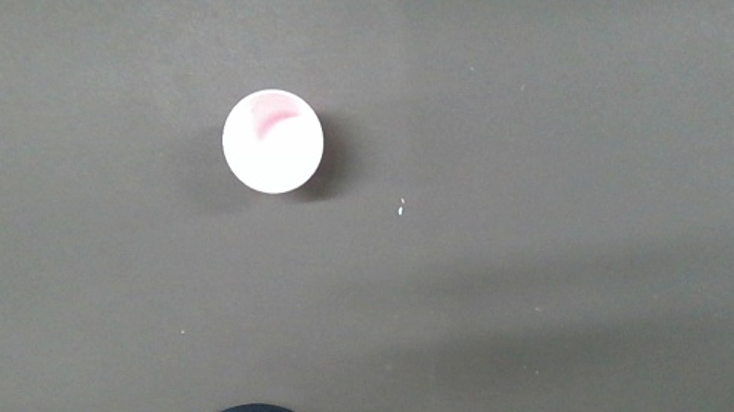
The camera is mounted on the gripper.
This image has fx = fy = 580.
Query: In the real world, how wide is the cup at (272,143)? Reply in plain English.
Result: Around 3 in across.
Query: Depth reading at the cup at (272,143)? Reply in plain English.
Result: Somewhere near 19 in.
